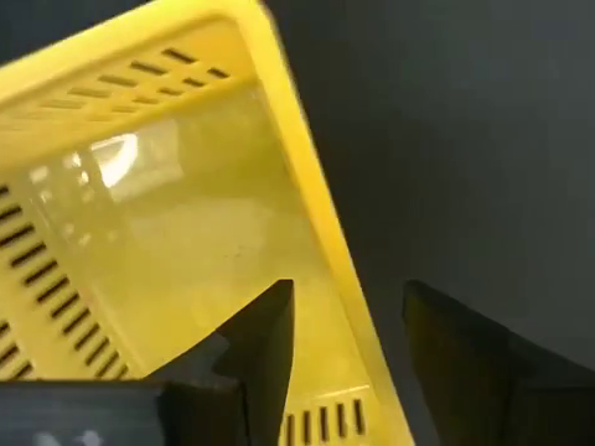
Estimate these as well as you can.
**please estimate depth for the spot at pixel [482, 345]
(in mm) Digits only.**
67

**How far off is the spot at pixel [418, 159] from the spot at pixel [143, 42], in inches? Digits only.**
3.7

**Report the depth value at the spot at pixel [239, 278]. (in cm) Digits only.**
15.8

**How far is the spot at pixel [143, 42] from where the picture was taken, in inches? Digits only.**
2.8

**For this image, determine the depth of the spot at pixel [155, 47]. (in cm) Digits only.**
7.5

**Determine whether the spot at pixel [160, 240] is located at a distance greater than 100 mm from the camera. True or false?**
true

